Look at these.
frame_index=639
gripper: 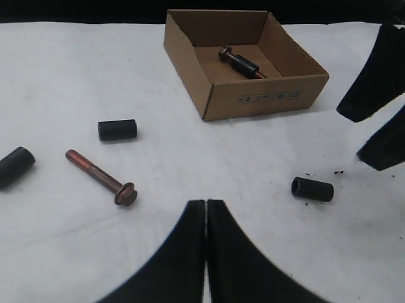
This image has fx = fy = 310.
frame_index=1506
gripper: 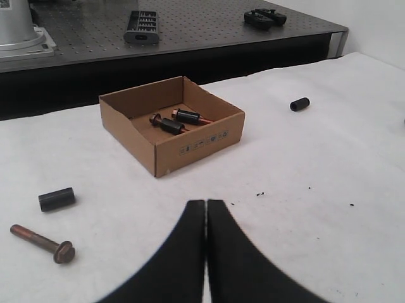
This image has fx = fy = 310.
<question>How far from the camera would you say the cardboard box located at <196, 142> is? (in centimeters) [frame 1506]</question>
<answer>I'd say 39.8 cm.</answer>
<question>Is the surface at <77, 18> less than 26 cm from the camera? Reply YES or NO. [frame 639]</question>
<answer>NO</answer>
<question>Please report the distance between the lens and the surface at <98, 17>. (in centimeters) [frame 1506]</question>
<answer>About 74.2 cm.</answer>
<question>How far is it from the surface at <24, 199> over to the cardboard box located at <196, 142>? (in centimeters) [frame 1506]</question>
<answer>It's about 20.1 cm.</answer>
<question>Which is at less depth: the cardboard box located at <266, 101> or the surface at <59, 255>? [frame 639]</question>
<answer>That would be the surface at <59, 255>.</answer>
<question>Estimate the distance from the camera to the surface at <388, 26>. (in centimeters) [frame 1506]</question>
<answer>Depth: 75.5 cm.</answer>
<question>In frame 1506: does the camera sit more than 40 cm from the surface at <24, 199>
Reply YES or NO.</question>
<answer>NO</answer>
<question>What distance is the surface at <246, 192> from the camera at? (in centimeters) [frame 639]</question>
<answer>27.8 cm or so.</answer>
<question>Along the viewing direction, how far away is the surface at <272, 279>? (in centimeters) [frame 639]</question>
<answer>6.7 cm from the camera.</answer>
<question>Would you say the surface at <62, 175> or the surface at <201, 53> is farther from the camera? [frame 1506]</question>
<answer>The surface at <201, 53> is farther.</answer>
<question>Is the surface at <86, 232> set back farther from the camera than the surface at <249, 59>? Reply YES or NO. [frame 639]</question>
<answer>NO</answer>
